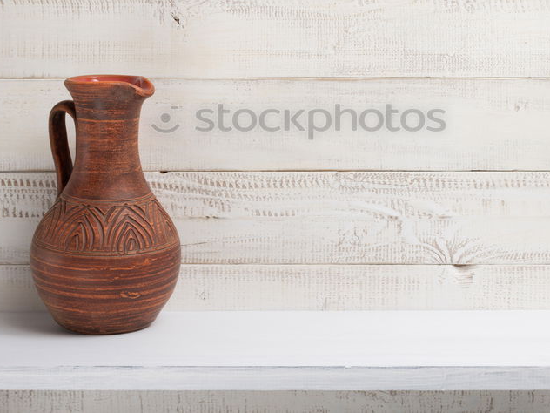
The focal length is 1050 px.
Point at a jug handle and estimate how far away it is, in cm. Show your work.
Location: (61, 141)
Endpoints: (61, 102), (61, 192)
Size in pixels = 192 − 102 = 90 px
Real size ≈ 10.0 cm
Depth = focal length × real size ÷ size in pixels = 1050 × 10.0 ÷ 90 = 116.7 cm
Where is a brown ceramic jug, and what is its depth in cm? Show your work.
Location: (103, 215)
Endpoints: (100, 76), (107, 334)
Size in pixels = √((107 − 100)² + (334 − 76)²) = 258 px
Real size ≈ 27.7 cm
Depth = focal length × real size ÷ size in pixels = 1050 × 27.7 ÷ 258 = 112.7 cm
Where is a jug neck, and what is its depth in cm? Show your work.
Location: (107, 138)
Endpoints: (105, 199), (110, 77)
Size in pixels = √((110 − 105)² + (199 − 77)²) = 122 px
Real size ≈ 13.3 cm
Depth = focal length × real size ÷ size in pixels = 1050 × 13.3 ÷ 122 = 114.5 cm
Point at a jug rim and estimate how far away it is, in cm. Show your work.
Location: (115, 79)
Endpoints: (66, 78), (152, 85)
Size in pixels = √((152 − 66)² + (85 − 78)²) = 86 px
Real size ≈ 9.5 cm
Depth = focal length × real size ÷ size in pixels = 1050 × 9.5 ÷ 86 = 116.0 cm
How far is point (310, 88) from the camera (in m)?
1.251
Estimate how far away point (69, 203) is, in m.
1.134
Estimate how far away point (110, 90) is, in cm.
111.2
